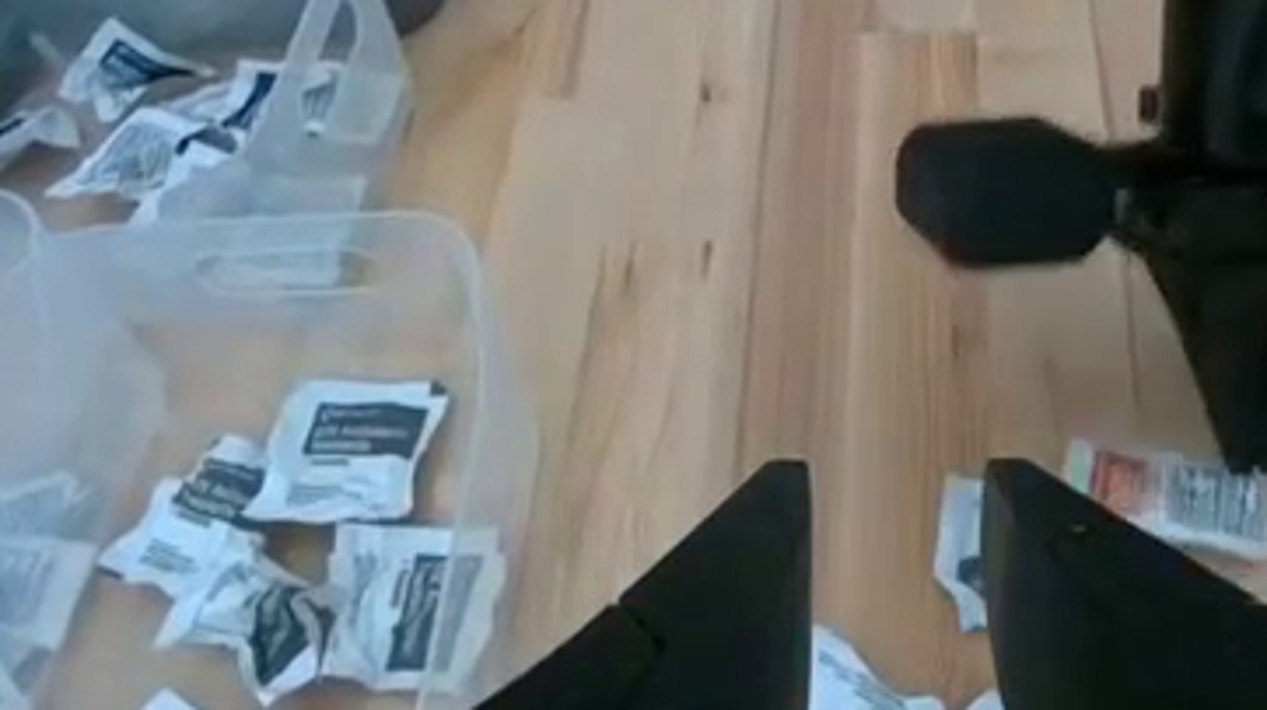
Operator: How far does the white printed paper packet near (351,435) lie from the point of view of this shot? Roughly is fine.
Robot: ~357 millimeters
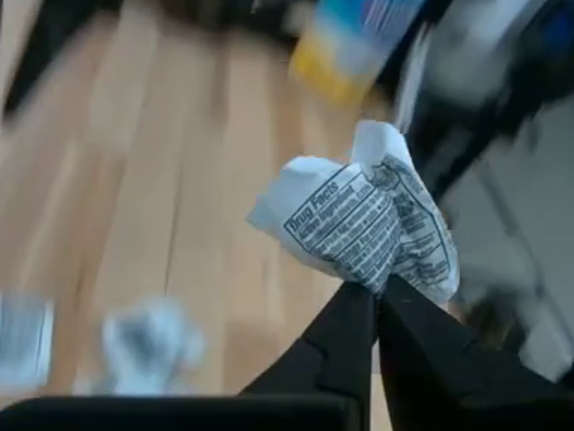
Operator: How far does the white printed paper packet near (349,213) lie from the point of view of this shot? Roughly is fine.
Robot: ~107 millimeters
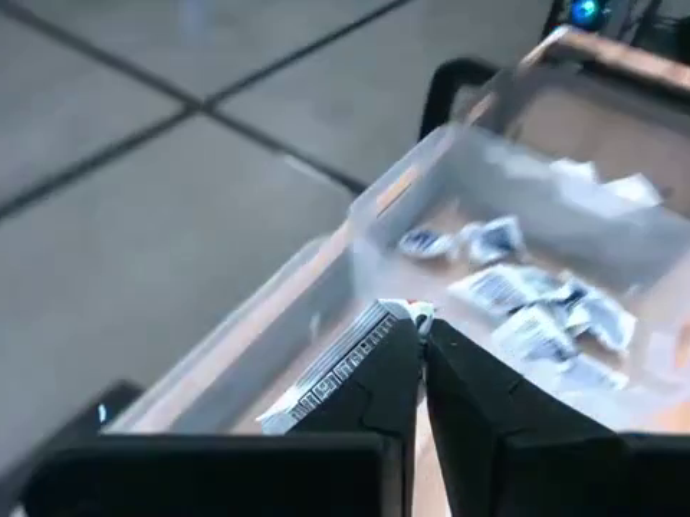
Operator: How far does the small packet near (531,338) lie from the point of view of this shot? Roughly is fine.
Robot: ~304 millimeters
